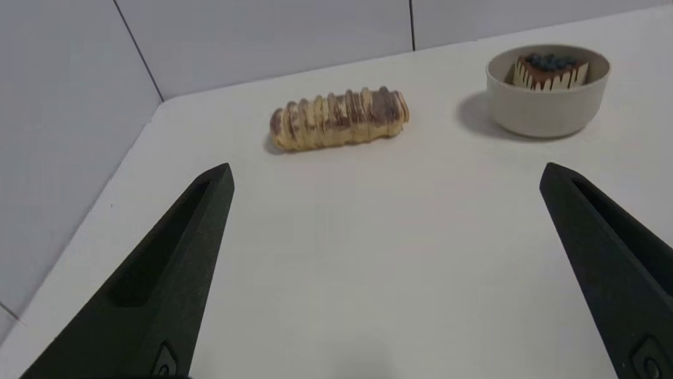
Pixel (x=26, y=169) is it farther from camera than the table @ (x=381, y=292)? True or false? True
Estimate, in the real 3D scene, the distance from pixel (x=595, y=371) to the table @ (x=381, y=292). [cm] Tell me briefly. Between pixel (x=595, y=371) and the table @ (x=381, y=292), the distance is 13.6 centimetres.
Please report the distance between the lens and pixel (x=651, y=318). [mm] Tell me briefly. The distance between the lens and pixel (x=651, y=318) is 74 millimetres.
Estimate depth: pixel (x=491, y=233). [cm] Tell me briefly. From where the picture was taken, pixel (x=491, y=233) is about 31.7 centimetres away.
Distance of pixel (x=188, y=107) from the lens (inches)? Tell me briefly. Pixel (x=188, y=107) has a depth from the camera of 25.0 inches.
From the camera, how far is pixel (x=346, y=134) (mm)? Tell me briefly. The distance between the lens and pixel (x=346, y=134) is 443 millimetres.
